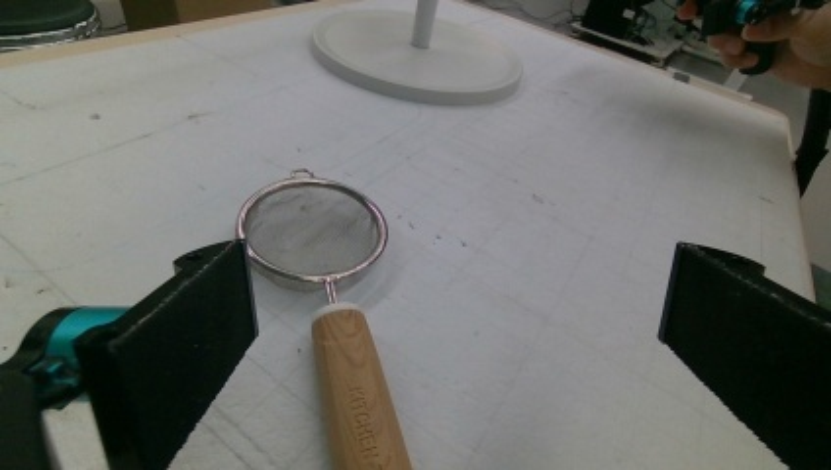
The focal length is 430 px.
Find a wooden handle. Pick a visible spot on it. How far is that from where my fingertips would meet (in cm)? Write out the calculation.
Where the fingertips would meet: at (451, 263), depth: about 11.4 cm
Wooden handle: at (367, 445), depth: about 13.1 cm
Ahead = object depth - fingertip depth = 13.1 - 11.4 = 1.7 cm
Right of the fingertips: about -2.4 cm
Down from the fingertips: about 5.8 cm
Total distance = sqrt(ahead^2 + right^2 + down^2) = sqrt(1.7^2 + (-2.4)^2 + 5.8^2) = 6.5 cm
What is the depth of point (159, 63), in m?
0.33
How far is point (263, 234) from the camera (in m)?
0.21
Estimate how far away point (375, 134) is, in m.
0.31
